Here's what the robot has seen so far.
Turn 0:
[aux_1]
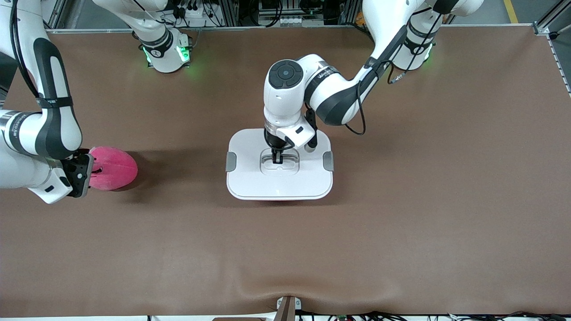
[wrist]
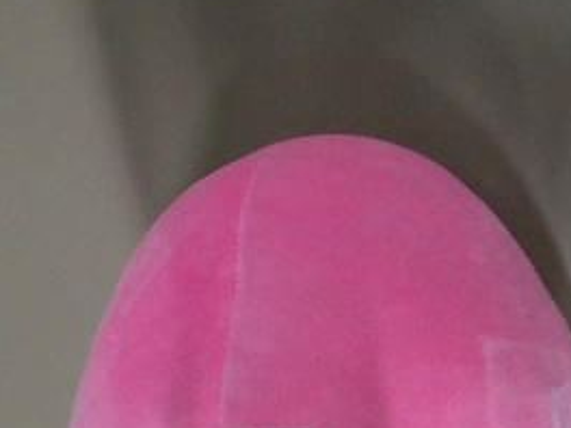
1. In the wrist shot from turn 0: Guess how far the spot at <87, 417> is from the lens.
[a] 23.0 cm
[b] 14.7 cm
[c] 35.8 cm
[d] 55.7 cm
a
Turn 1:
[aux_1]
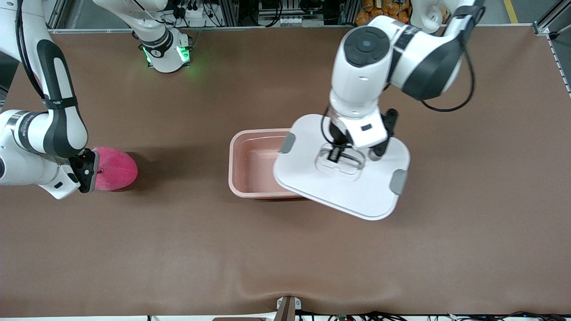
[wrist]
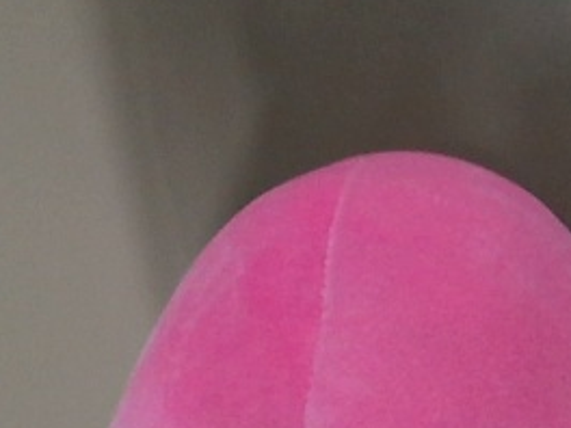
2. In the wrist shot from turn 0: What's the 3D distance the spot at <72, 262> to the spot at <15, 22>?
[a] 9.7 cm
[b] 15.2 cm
a
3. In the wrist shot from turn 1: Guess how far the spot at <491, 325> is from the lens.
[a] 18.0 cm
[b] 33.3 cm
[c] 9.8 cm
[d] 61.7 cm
a
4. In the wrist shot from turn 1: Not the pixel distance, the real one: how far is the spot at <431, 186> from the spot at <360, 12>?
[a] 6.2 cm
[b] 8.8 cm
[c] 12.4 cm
b
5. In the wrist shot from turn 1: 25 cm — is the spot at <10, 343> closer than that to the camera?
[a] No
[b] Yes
a
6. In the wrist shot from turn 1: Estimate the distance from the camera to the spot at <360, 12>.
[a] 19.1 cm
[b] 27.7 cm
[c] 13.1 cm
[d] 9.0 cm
b
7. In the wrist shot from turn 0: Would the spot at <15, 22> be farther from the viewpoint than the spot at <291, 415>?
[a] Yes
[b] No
a
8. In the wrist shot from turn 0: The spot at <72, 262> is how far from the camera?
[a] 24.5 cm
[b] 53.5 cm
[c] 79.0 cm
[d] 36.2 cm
d
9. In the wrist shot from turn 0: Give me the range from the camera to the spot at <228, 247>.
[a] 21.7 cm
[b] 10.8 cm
a
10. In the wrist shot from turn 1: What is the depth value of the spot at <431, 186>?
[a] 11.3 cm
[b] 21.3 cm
b
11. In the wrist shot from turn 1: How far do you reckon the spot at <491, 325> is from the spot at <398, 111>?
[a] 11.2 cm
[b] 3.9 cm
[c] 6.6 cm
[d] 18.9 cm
a
